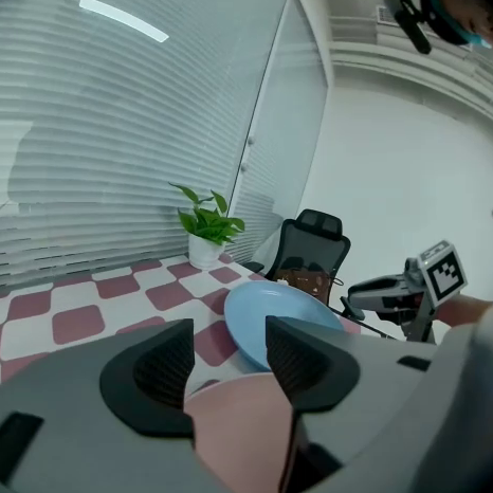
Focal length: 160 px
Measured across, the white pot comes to 84 mm.
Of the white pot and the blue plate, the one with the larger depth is the white pot.
